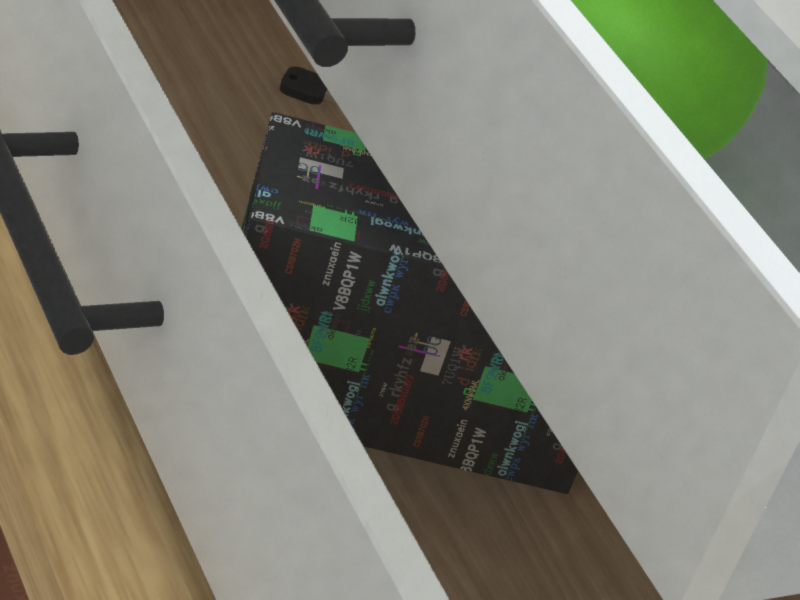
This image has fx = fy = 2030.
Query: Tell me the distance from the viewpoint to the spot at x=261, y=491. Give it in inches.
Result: Roughly 22.5 in.
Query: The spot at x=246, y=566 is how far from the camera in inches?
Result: About 23.0 in.
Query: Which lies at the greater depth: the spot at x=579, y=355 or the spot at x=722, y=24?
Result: The spot at x=722, y=24 is deeper.
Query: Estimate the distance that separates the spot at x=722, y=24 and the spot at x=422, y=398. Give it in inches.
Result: The distance is about 6.1 in.
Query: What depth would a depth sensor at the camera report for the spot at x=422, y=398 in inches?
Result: Somewhere near 26.0 in.
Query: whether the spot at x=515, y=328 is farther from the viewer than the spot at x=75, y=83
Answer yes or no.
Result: No.
